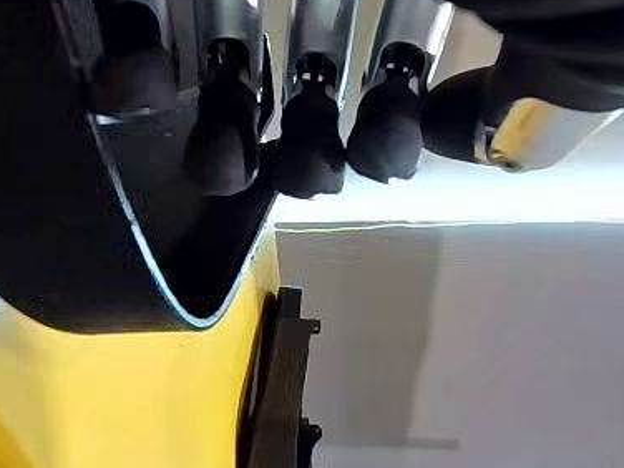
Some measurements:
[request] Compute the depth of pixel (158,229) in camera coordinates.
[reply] That's 176 millimetres.
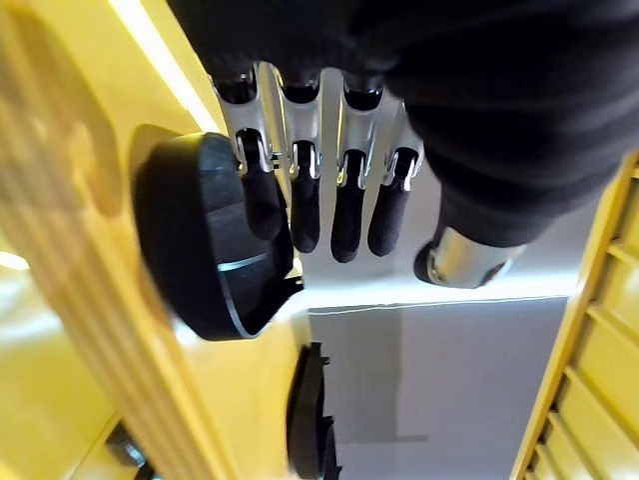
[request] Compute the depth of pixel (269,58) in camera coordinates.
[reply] That's 80 millimetres.
